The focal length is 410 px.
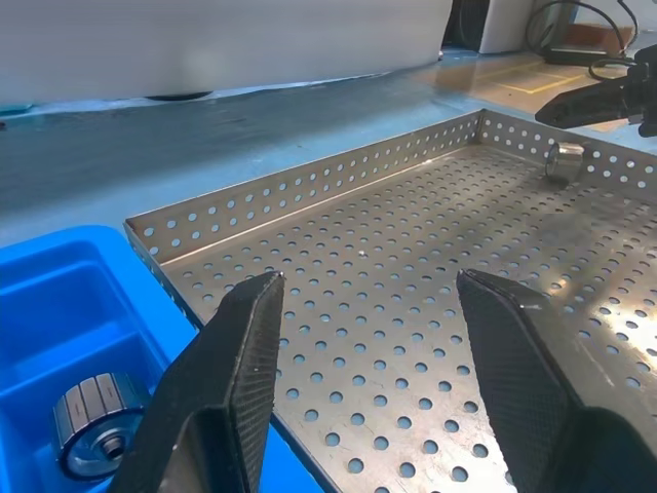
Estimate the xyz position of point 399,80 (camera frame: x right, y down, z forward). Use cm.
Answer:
(12.3, -29.8, 71.6)

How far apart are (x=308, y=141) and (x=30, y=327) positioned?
0.336 m

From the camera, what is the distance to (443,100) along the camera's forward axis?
616mm

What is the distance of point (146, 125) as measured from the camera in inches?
19.39

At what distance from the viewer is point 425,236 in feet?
0.988

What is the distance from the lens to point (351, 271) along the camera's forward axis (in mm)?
263

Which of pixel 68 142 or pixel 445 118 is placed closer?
pixel 68 142

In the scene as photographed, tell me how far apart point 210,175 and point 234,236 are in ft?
0.377

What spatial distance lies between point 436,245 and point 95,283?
0.704ft

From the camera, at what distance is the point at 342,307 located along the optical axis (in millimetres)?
237

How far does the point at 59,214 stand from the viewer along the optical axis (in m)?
0.317

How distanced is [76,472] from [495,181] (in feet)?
1.237

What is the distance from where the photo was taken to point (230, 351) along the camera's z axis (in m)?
0.070

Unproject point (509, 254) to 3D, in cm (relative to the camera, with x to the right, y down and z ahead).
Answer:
(12.6, 0.5, 28.4)

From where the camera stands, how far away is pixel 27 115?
0.509 meters

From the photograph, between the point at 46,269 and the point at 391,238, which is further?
the point at 391,238

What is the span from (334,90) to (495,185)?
36.4 centimetres

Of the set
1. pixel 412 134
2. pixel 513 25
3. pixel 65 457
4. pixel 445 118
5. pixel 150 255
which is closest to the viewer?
pixel 65 457

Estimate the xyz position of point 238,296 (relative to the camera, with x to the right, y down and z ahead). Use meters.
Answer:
(-0.020, 0.011, 0.087)

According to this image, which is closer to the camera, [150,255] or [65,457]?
[65,457]

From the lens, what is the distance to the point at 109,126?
48.9 centimetres

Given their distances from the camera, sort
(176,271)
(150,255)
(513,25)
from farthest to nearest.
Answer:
(513,25) → (176,271) → (150,255)

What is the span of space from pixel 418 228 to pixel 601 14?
3.088 feet
